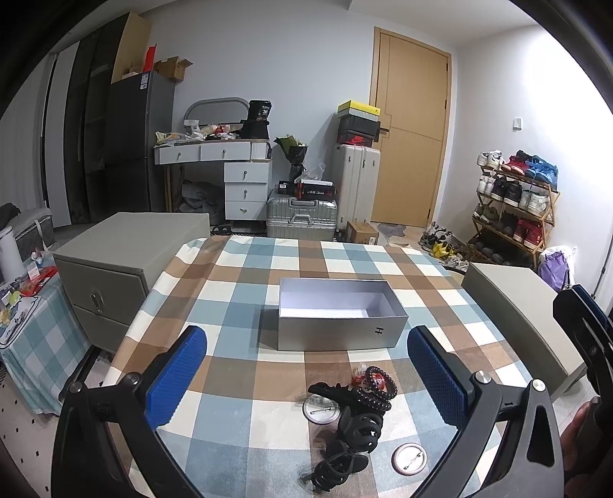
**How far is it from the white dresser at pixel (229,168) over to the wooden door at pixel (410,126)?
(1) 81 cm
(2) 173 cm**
(2)

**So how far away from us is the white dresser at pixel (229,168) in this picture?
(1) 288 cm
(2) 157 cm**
(2)

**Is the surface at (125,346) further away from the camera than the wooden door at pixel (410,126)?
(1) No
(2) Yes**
(1)

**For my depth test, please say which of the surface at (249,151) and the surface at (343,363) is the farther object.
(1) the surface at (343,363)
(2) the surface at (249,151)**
(2)

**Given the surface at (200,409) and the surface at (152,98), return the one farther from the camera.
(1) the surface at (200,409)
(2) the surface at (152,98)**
(2)

